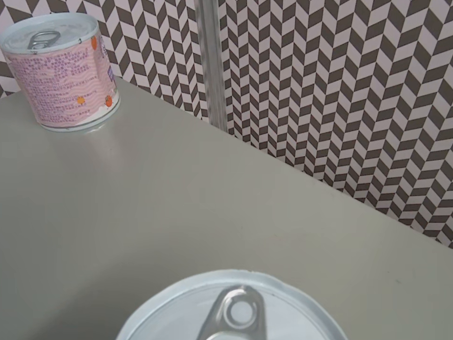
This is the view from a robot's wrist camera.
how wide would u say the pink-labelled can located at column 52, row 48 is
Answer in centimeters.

7.0 centimeters

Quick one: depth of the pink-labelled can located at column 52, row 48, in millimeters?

229 millimeters

